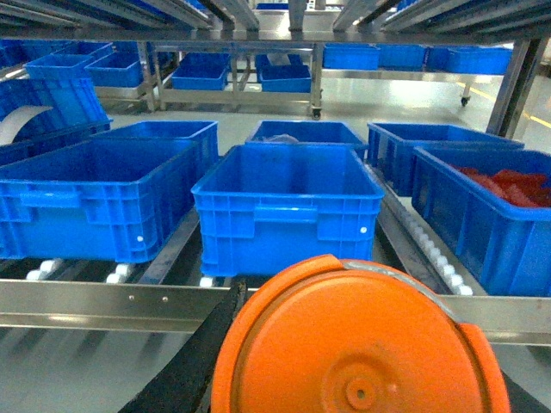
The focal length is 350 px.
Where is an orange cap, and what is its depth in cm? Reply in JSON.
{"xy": [358, 344], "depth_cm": 6.6}
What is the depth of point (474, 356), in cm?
6.6
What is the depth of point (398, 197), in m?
1.07
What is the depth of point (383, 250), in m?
0.77
